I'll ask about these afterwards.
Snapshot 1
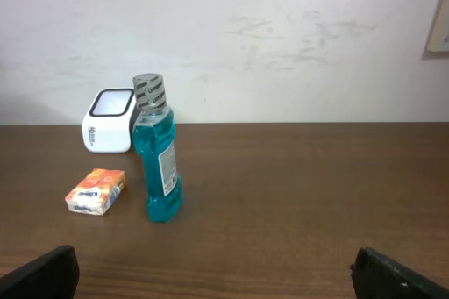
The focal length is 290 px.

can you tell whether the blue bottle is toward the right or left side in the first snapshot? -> Left.
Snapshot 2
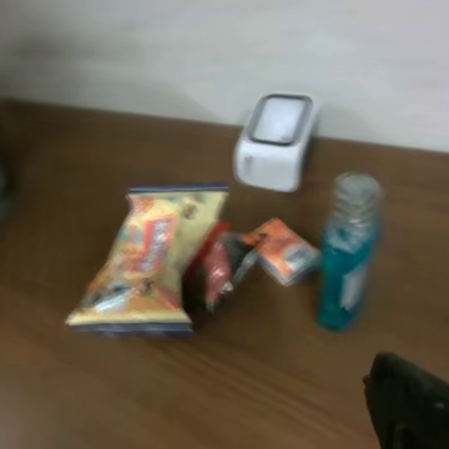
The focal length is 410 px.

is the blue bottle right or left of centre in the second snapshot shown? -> Right.
